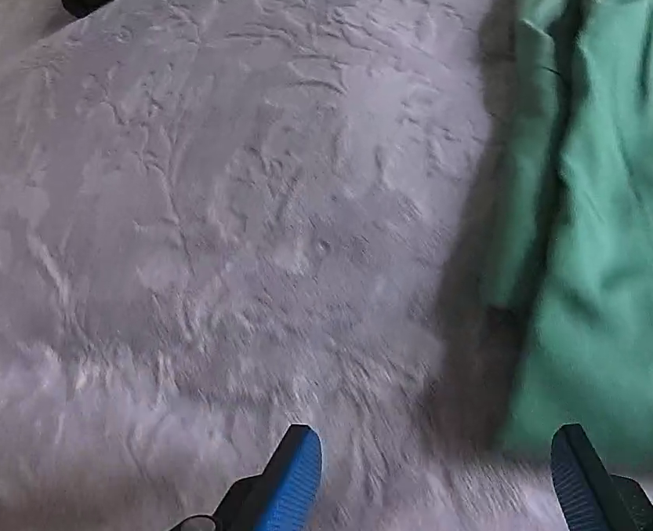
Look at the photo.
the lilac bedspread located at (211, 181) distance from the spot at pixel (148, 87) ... 9.2 centimetres
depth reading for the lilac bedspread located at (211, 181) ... 22.4 centimetres
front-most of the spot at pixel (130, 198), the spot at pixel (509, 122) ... the spot at pixel (509, 122)
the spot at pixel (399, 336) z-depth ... 17.2 centimetres
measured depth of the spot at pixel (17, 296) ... 23.3 centimetres
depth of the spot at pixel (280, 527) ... 8.4 centimetres
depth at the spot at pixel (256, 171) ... 21.8 centimetres
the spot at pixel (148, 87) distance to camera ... 26.1 centimetres
